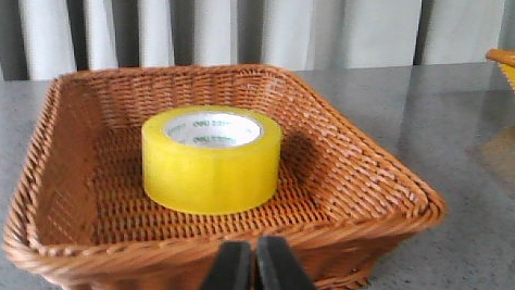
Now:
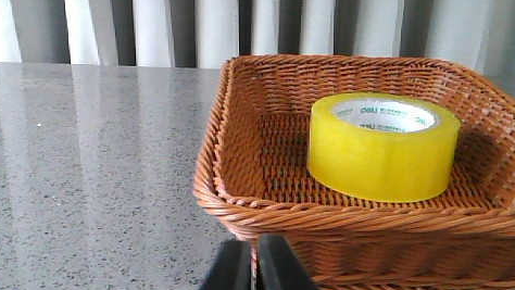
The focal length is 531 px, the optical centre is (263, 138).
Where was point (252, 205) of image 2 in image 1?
[66, 253]
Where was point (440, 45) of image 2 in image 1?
[274, 44]
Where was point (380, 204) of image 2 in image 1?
[213, 218]
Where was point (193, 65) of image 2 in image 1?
[25, 77]
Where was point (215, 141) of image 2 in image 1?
[32, 180]
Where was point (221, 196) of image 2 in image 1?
[32, 246]
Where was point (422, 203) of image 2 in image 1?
[252, 211]
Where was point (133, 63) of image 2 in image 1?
out of view
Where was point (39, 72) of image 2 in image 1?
out of view
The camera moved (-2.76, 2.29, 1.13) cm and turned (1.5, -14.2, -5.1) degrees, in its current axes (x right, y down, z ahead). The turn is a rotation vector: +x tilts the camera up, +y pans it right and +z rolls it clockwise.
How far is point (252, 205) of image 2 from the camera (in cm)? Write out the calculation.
In image 1: (66, 253)
Lens distortion: small
With the camera's turn undone = (66, 253) rotated by (-1.5, 14.2, 5.1) degrees = (196, 249)
Shift in x = 196 - 252 = -56 px
Pixels from centre = 196 - 263 = -67 px
Depth = (focal length × move right - pixels from centre × move ahead) / shift = (531 × (-2.76) - (-67) × 1.13) / (-56) = (-1465.56 - (-75.71)) / (-56) = -1389.85 / (-56) = 24.8 cm
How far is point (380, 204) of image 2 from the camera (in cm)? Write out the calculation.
In image 1: (213, 218)
Lens distortion: small
With the camera's turn undone = (213, 218) rotated by (-1.5, 14.2, 5.1) degrees = (338, 234)
Shift in x = 338 - 380 = -42 px
Pixels from centre = 338 - 263 = 75 px
Depth = (focal length × move right - pixels from centre × move ahead) / shift = (531 × (-2.76) - 75 × 1.13) / (-42) = (-1465.56 - 84.75) / (-42) = -1550.31 / (-42) = 36.9 cm
